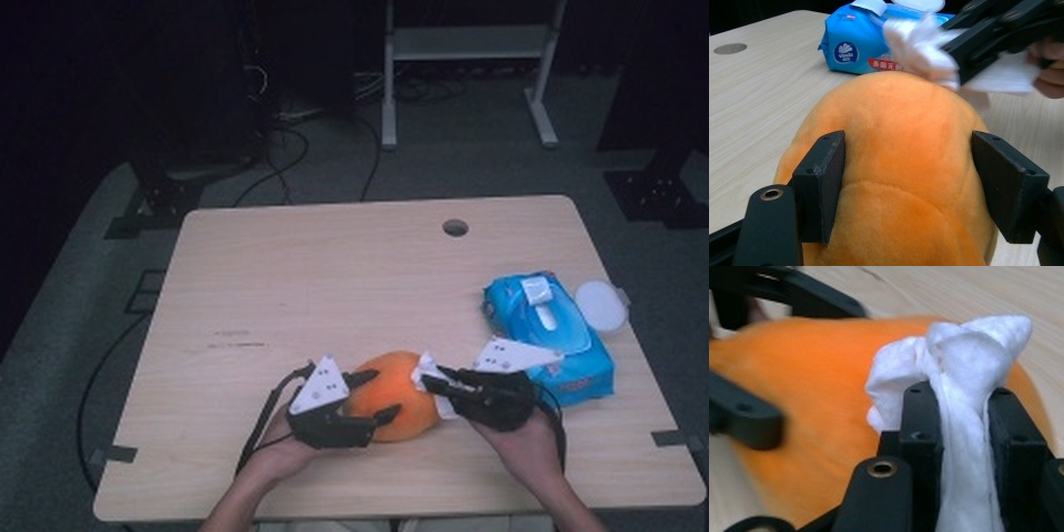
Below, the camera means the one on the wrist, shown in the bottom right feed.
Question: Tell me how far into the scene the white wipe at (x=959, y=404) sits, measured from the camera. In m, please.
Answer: 0.090 metres

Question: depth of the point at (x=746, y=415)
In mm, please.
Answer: 96 millimetres

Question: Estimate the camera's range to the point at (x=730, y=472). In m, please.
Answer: 0.227 metres

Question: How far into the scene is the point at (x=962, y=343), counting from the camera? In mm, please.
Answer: 97 millimetres

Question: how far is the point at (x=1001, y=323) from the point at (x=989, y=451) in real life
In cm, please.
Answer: 4.4 centimetres

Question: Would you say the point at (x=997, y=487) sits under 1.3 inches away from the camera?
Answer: No

